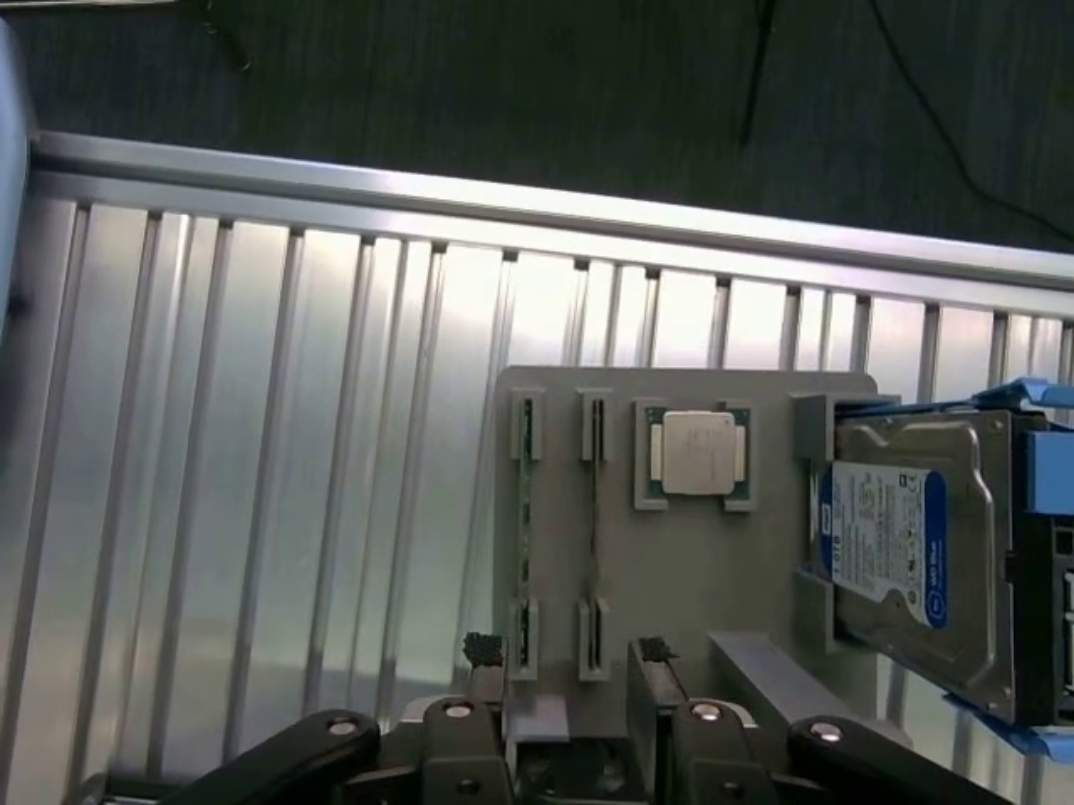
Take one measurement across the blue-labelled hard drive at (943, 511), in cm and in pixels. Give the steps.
Real span ≈ 10.4 cm
Edge pixels: (943, 403), (943, 686)
Apparent span = 686 - 403 = 283 px
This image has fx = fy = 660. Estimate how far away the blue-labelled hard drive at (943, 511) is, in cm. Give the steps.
Depth = focal length · real span / apparent span = 660 · 10.4 / 283 = 24.3 cm
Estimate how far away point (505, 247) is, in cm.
36.6
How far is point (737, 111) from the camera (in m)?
1.239
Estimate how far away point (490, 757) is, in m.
0.091
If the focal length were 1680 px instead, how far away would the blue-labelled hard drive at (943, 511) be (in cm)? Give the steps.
Depth = focal length · real span / apparent span = 1680 · 10.4 / 283 = 61.7 cm
